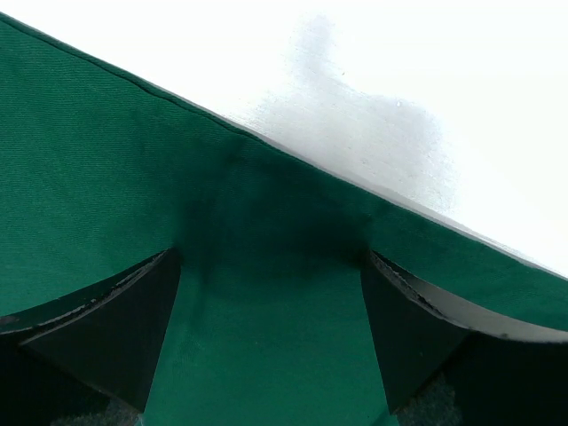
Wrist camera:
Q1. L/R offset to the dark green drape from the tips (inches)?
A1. 2.3 to the left

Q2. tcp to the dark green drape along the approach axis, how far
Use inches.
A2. 0.7

